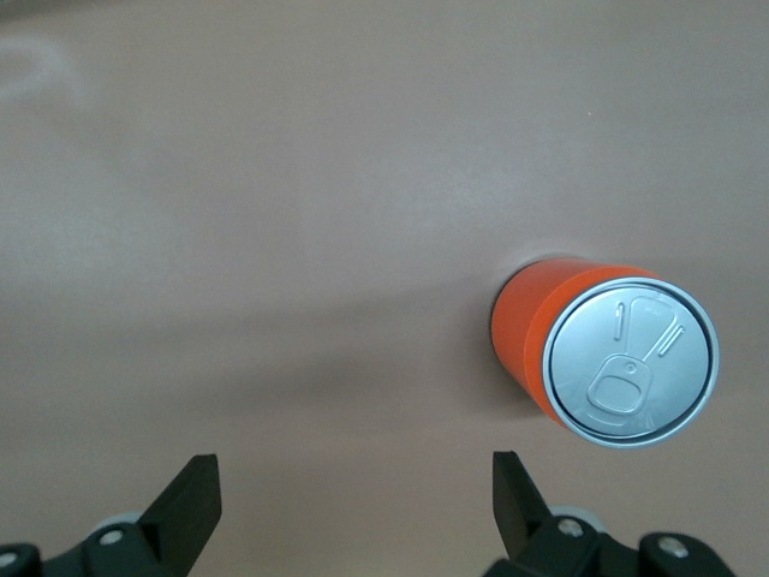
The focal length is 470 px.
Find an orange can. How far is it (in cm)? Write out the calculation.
Pixel: (613, 348)
Edge pixels: (560, 424), (646, 271)
Size in the image = sqrt((646 - 560)**2 + (424 - 271)**2) = 176 px
Real size ~ 16.5 cm
Depth = focal length * real size / size in the image = 470 * 16.5 / 176 = 44.1 cm
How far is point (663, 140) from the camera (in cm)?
60.0
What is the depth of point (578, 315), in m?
0.430
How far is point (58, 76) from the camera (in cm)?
61.5
